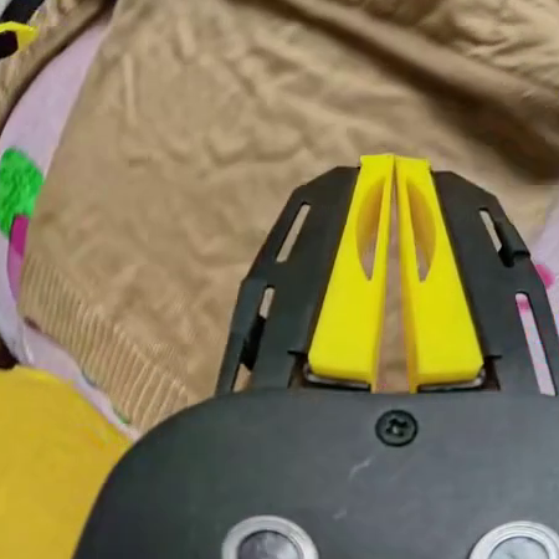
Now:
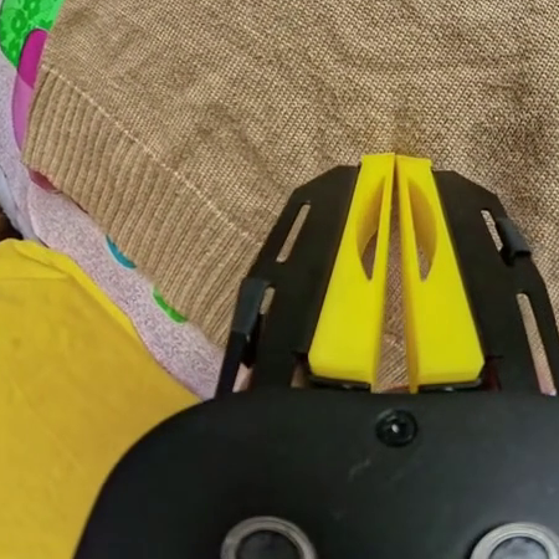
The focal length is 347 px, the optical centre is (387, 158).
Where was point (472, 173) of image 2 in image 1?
hidden
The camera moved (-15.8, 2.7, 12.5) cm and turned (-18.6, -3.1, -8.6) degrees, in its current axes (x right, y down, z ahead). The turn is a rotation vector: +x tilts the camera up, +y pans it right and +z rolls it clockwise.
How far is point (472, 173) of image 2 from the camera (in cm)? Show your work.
Match in image 1: hidden, so can't triangulate
Depth ≈ 21.0 cm
